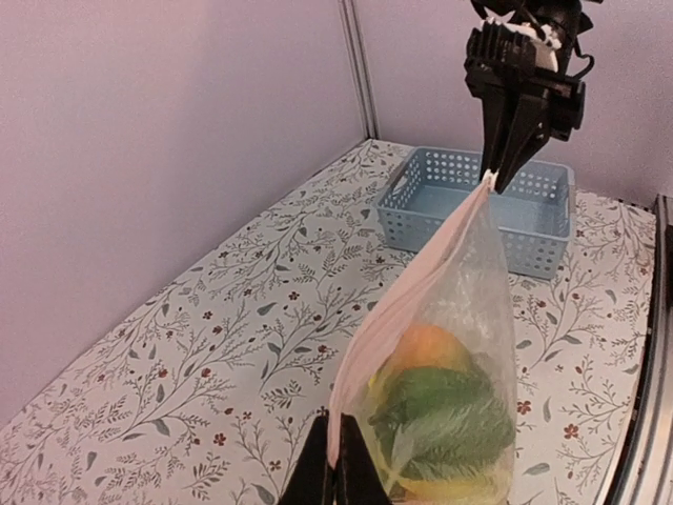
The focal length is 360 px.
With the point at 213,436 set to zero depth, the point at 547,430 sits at -7.6 cm.
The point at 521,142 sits 23.6 cm from the camera.
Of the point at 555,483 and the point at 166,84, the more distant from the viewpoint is the point at 166,84.
